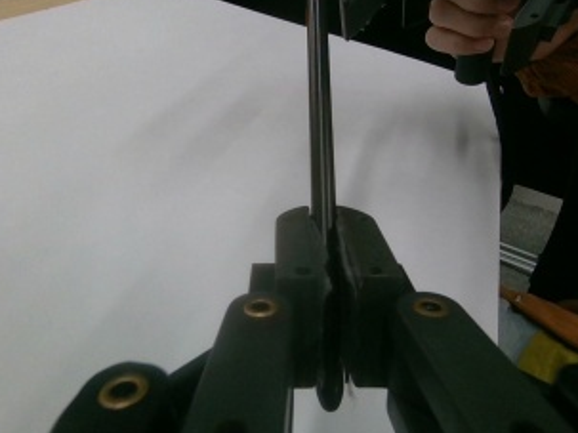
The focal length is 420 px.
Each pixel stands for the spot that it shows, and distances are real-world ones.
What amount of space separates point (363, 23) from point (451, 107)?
243mm

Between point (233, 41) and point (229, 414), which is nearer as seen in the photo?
point (229, 414)

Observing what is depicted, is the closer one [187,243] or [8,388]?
[8,388]

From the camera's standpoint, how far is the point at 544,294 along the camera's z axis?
1.601 feet

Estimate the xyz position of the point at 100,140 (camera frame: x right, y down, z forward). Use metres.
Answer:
(-0.134, -0.054, 0.291)

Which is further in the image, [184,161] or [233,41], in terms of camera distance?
[233,41]

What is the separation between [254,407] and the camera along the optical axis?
0.168 feet

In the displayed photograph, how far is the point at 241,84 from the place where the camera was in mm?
396

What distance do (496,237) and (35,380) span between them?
0.932 ft

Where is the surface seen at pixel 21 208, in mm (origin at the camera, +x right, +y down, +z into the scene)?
(-152, -4, 231)

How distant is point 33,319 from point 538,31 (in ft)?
0.838

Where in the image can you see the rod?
(319,102)

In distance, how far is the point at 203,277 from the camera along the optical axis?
0.220 meters

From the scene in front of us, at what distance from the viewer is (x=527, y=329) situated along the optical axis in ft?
1.044

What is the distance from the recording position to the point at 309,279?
0.261ft

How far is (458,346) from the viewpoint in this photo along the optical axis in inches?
2.43

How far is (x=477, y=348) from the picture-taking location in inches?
2.41

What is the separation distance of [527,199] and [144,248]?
1.658 meters
